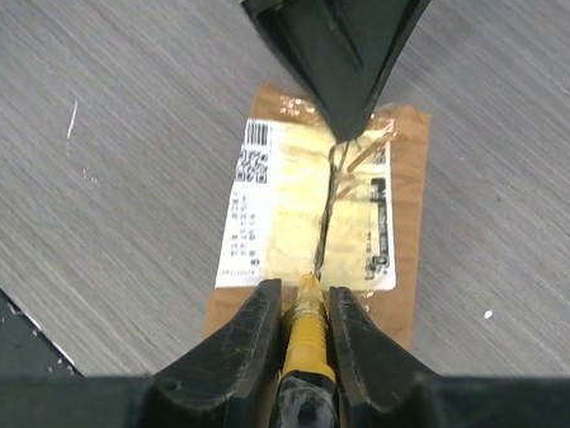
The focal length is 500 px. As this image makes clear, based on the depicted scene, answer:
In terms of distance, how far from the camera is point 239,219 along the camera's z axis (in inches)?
8.12

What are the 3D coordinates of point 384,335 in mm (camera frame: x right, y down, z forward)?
(20, 25, 98)

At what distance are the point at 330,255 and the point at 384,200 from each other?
32 mm

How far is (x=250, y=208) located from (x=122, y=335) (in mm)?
137

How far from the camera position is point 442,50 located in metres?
0.316

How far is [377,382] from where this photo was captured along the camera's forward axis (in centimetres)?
7.4

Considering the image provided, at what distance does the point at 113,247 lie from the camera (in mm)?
301

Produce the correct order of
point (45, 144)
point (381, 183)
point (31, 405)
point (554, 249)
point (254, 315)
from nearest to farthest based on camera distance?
point (31, 405), point (254, 315), point (381, 183), point (554, 249), point (45, 144)

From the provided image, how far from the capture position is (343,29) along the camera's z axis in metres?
0.175

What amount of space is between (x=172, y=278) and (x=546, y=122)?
250 mm

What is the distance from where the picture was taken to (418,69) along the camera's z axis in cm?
31.4

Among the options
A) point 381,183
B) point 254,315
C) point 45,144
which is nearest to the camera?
point 254,315

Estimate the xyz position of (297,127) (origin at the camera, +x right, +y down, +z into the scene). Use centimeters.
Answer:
(0.6, -3.7, 21.7)

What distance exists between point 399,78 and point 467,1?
0.070m

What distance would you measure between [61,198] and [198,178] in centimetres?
8.4

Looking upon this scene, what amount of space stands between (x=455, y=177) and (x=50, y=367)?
0.868 ft

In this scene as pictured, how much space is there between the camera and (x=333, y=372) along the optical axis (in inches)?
3.51

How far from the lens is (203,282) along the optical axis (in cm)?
29.5

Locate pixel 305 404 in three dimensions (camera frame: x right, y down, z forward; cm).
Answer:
(0.3, 3.1, 8.0)

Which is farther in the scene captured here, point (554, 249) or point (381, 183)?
point (554, 249)

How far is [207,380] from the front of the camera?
0.251 ft

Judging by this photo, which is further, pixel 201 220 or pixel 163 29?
pixel 163 29

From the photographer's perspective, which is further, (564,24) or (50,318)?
(564,24)
